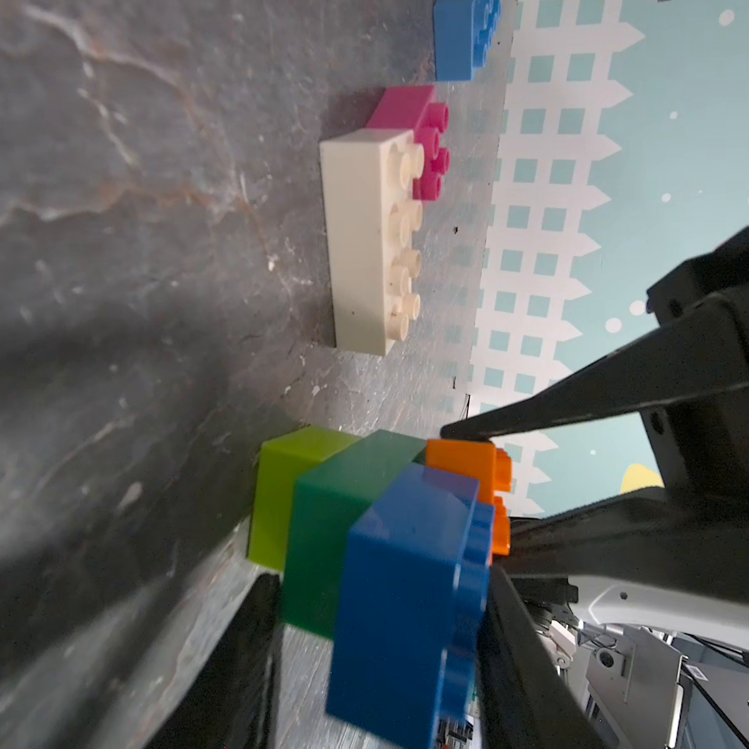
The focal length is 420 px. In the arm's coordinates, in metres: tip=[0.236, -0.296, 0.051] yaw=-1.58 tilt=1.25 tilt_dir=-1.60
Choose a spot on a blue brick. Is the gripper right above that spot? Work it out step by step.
Blue brick: at (401, 675)
Spot straight below the gripper: (327, 585)
Error right in the picture ≈ -0.012 m (measured parallel to the ground, though from here the point appears right of the landing spot)
Error up in the picture ≈ 0.000 m
Picture right, in the arm's axes = (cos(yaw), sin(yaw)) = (cos(-1.58), sin(-1.58)) = (-0.009, -1.000)
Picture up, in the arm's axes = (-sin(yaw), cos(yaw)) = (1.000, -0.009)
Move = error right × picture right + error up × picture up = -0.012 × (-0.009, -1.000) + 0.000 × (1.000, -0.009) = (0.000, 0.012) m
New position = tip + move = (0.236, -0.296) + (0.000, 0.012) = (0.236, -0.284) m
Length of the move = √(0.000² + 0.012²) = 0.012 m
Lined up (within 0.02 m)? 0.012 < 0.02, so yes
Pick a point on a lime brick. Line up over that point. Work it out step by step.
Lime brick: at (293, 454)
Spot straight below the gripper: (327, 585)
Error right in the picture ≈ 0.020 m (measured parallel to the ground, though from here the point appears left of the landing spot)
Error up in the picture ≈ 0.017 m
Picture right, in the arm's axes = (cos(yaw), sin(yaw)) = (cos(-1.58), sin(-1.58)) = (-0.009, -1.000)
Picture up, in the arm's axes = (-sin(yaw), cos(yaw)) = (1.000, -0.009)
Move = error right × picture right + error up × picture up = 0.020 × (-0.009, -1.000) + 0.017 × (1.000, -0.009) = (0.017, -0.020) m
New position = tip + move = (0.236, -0.296) + (0.017, -0.020) = (0.253, -0.316) m
Length of the move = √(0.017² + (-0.020)²) = 0.026 m
Lined up before moving (within 0.02 m)? 0.026 ≥ 0.02, so no
